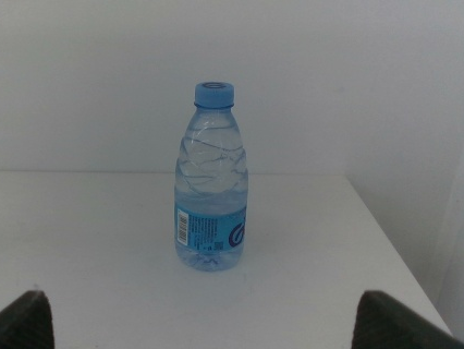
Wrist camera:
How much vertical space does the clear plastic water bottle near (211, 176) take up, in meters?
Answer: 0.162 m
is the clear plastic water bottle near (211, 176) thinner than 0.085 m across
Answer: yes
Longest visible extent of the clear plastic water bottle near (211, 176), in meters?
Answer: 0.165 m
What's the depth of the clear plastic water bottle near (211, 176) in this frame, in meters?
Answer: 0.409 m
